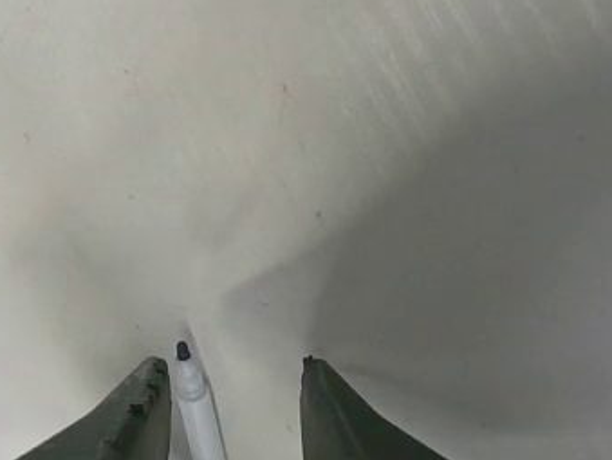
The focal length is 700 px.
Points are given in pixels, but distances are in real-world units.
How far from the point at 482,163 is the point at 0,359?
0.266 metres

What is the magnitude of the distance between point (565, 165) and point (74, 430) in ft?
0.257

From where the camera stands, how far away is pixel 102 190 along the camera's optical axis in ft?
0.591

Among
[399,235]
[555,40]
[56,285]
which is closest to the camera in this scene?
[555,40]

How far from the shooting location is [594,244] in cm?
10.1

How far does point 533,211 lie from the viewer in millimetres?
105

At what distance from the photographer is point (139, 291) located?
192 millimetres

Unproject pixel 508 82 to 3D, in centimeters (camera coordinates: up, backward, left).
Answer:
(2.0, -9.9, -2.7)

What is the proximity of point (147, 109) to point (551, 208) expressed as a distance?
0.288 ft

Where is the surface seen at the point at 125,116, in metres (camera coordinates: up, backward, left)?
(0.026, -0.159, 0.041)

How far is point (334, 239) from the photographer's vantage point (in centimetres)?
13.4

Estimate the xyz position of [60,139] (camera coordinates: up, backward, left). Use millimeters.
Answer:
(24, -182, 65)

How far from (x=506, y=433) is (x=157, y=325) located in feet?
0.337

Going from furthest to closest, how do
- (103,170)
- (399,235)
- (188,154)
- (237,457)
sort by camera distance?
(237,457), (103,170), (188,154), (399,235)

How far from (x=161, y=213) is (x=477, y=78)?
0.089m

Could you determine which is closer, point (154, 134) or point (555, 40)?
point (555, 40)

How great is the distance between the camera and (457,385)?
0.130 metres

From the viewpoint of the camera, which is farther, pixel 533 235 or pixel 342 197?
pixel 342 197

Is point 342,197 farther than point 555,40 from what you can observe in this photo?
Yes

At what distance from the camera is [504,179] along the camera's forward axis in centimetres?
10.6

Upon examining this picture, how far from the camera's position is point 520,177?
10.4cm

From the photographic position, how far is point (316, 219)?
0.134 meters
